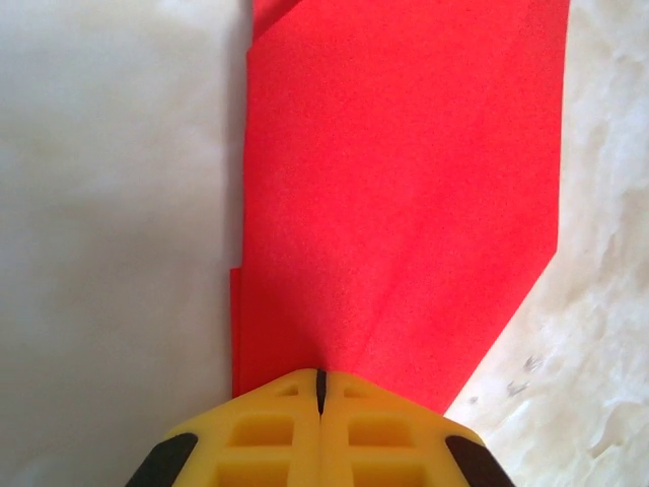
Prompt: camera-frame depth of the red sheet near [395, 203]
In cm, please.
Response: 9.6 centimetres

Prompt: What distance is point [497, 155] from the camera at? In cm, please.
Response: 11.3 centimetres

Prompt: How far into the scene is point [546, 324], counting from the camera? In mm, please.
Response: 143 millimetres

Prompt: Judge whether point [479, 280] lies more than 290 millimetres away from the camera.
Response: no

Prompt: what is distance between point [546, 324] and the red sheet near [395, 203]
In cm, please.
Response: 8.7 centimetres

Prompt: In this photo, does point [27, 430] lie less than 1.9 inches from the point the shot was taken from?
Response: no

